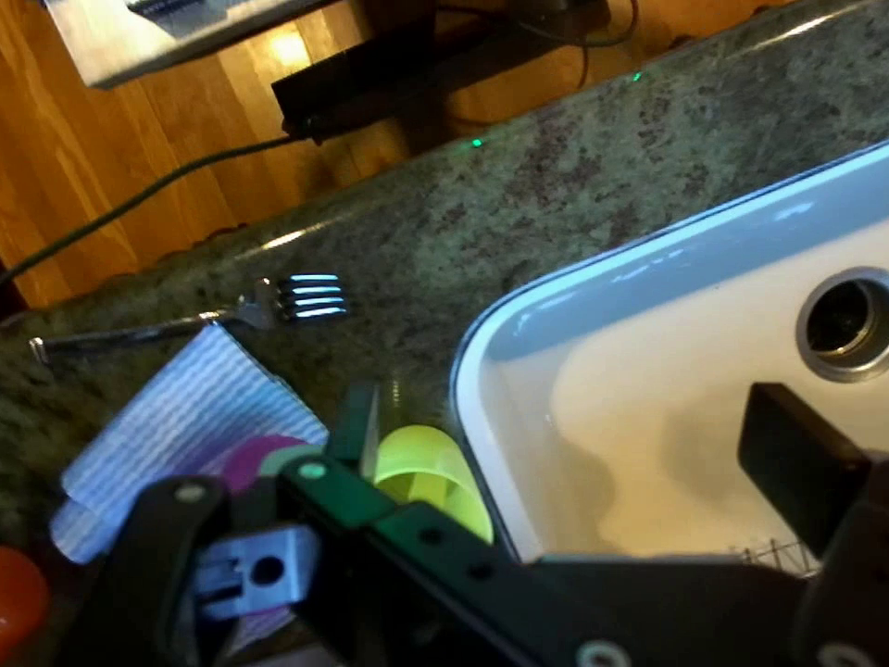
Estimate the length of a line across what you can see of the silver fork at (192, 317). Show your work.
Actual span ~ 19.1 cm
Opposite edges: (31, 349), (341, 289)
Span in the image = sqrt((341 - 31)**2 + (349 - 289)**2) = 316 px
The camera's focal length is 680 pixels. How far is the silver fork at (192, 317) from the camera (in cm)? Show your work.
Depth = focal length * actual span / span in the image = 680 * 19.1 / 316 = 41.1 cm
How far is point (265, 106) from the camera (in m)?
1.275
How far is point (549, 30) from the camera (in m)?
1.214
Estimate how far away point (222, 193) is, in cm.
131.2
